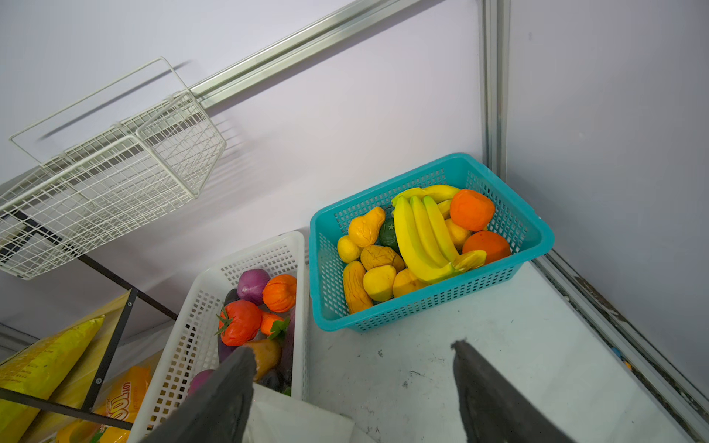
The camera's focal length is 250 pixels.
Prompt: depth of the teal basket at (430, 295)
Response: About 33.1 cm from the camera.

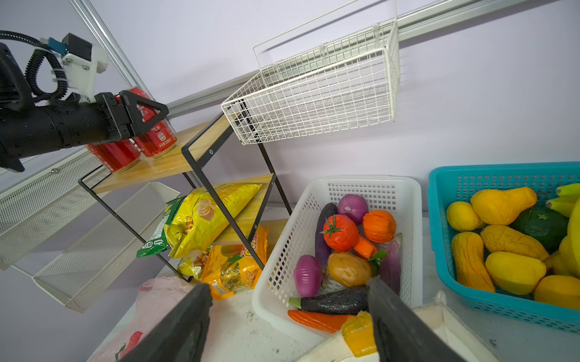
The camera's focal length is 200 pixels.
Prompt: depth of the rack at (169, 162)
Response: About 34.2 cm from the camera.

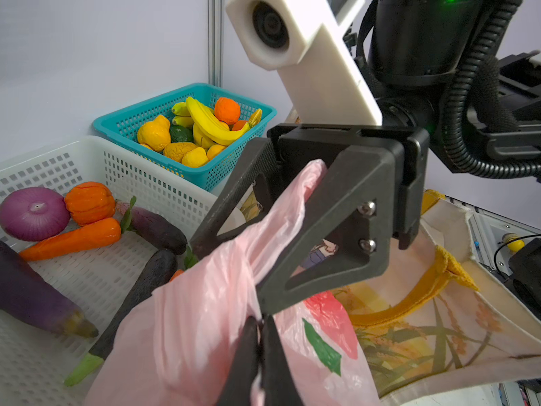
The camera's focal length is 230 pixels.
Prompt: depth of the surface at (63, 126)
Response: About 38.3 cm from the camera.

